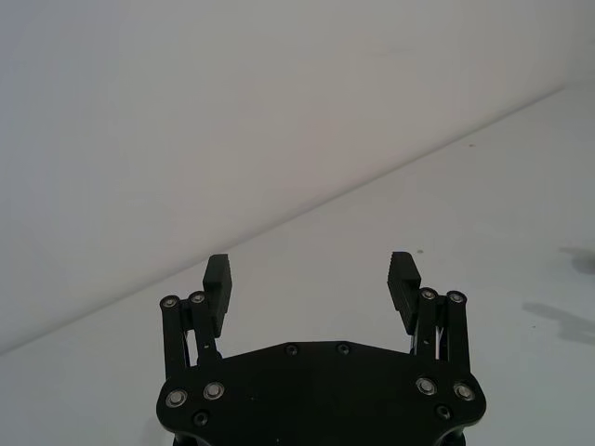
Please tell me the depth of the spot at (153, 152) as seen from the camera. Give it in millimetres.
364mm
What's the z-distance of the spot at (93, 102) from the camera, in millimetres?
317mm
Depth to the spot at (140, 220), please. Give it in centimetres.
38.5cm
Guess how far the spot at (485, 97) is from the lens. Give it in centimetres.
60.3cm
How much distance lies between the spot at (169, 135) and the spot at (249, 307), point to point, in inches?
7.4in
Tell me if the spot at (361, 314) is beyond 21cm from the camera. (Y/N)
Y
